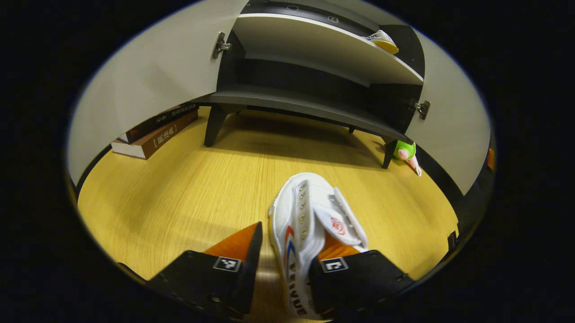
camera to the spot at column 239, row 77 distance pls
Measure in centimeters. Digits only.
36
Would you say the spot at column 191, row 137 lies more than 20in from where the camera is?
No
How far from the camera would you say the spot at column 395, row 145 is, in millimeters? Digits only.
280
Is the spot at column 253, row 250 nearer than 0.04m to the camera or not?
No
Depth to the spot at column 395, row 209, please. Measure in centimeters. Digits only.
22
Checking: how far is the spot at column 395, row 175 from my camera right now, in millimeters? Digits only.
324
